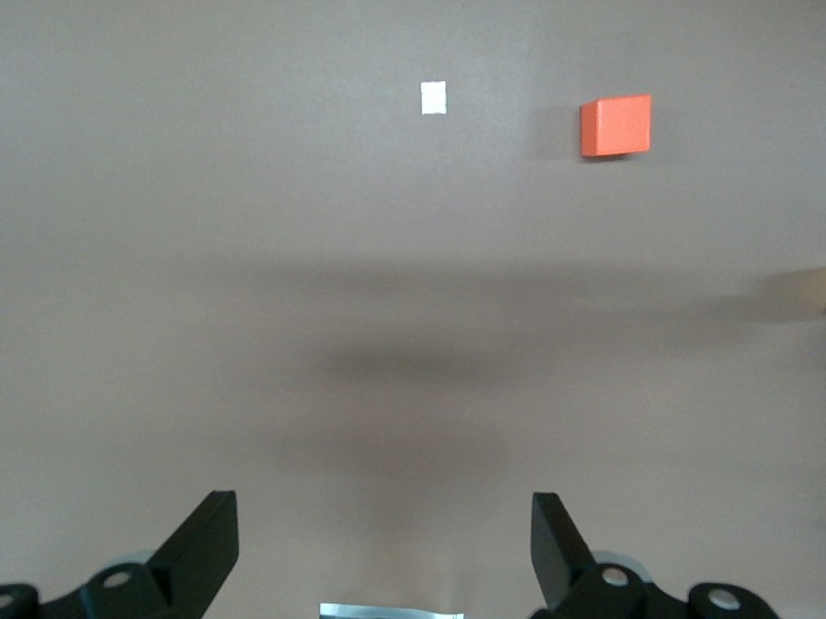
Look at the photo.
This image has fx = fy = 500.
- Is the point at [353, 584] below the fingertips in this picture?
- Yes.
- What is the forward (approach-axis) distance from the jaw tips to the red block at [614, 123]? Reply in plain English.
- Moving straight along its axis, the tool tip reaches the level of the red block at [614, 123] after 0.313 metres.
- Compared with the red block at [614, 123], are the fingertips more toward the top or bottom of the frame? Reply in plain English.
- The fingertips are nearer the bottom of the frame than the red block at [614, 123].
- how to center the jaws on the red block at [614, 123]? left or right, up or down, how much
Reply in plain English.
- You point straight at the red block at [614, 123] after moving 0.192 metres right and 0.212 metres up.
